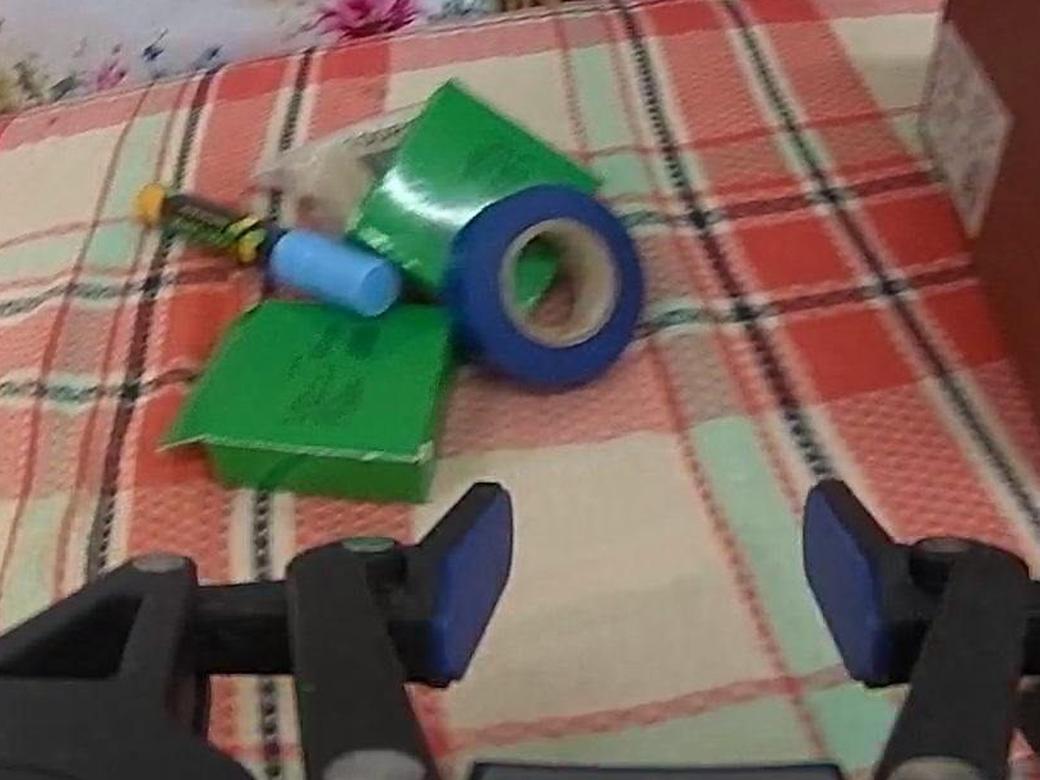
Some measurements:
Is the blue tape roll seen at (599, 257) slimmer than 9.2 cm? Yes.
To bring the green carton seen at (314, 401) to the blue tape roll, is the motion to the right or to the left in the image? Right.
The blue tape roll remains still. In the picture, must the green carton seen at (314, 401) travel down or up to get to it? Up.
